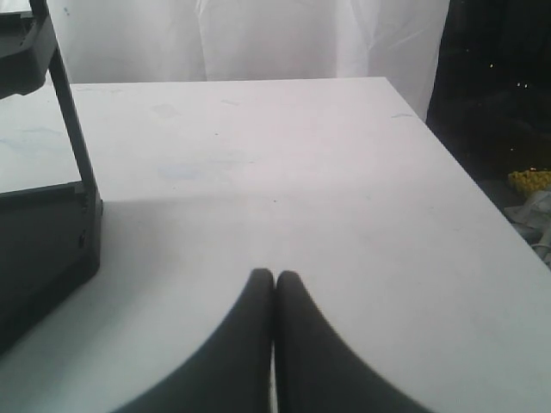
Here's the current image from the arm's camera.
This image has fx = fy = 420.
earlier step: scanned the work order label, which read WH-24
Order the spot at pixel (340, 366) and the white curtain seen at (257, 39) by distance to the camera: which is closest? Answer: The spot at pixel (340, 366).
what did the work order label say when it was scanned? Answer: the work order label read WH-24.
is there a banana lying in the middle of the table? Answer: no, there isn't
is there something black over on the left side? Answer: yes, there's a black rack-like object on the left.
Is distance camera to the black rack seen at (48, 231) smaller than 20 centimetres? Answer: No.
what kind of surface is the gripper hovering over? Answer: a plain white tabletop
